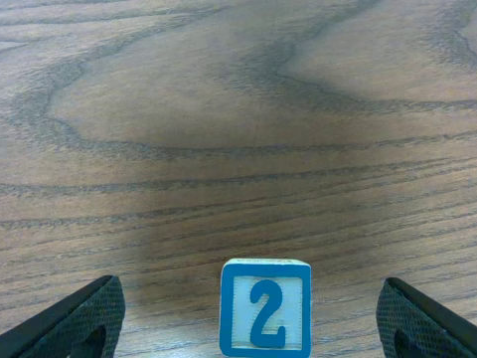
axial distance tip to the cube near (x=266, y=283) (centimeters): 1
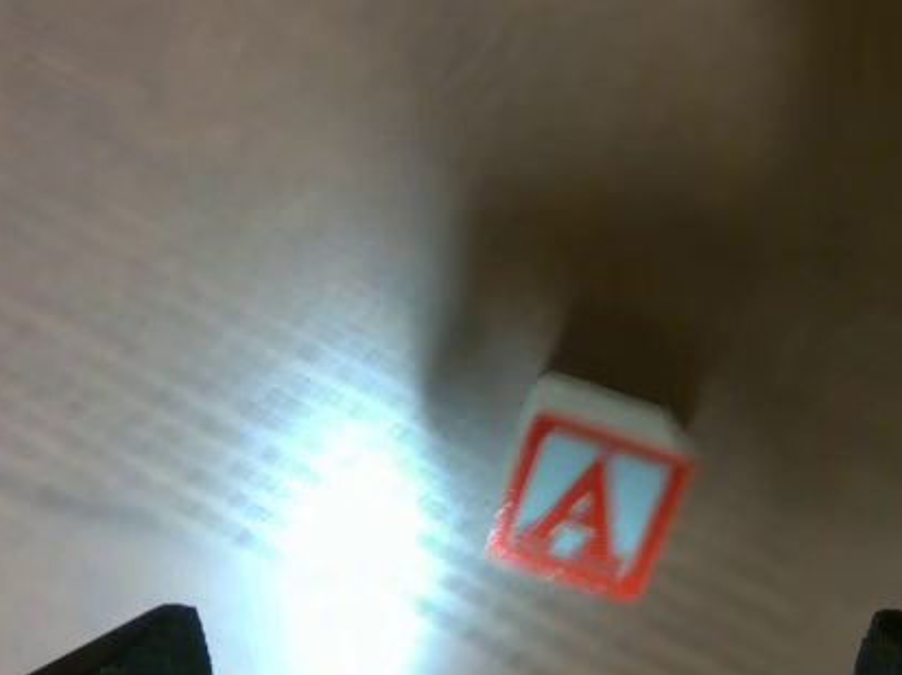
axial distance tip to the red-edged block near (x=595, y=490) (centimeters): 3
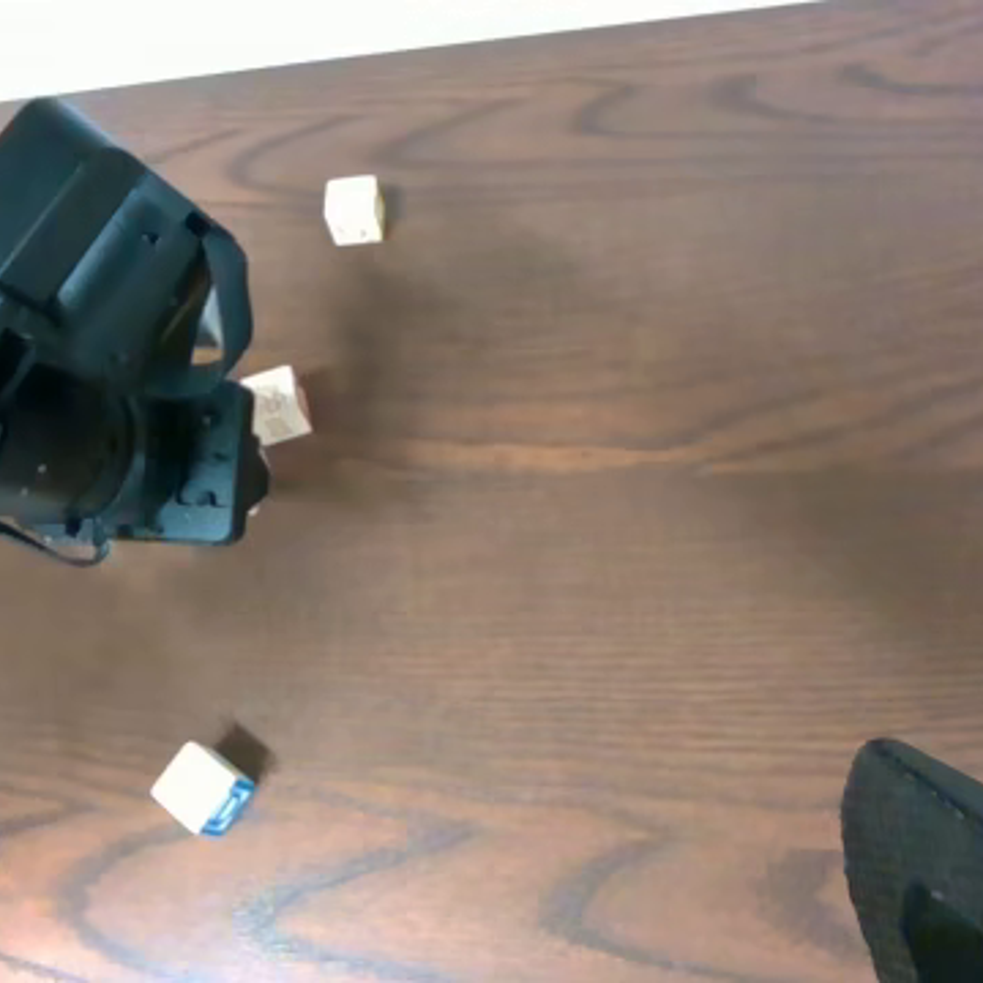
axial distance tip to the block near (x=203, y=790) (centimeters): 24
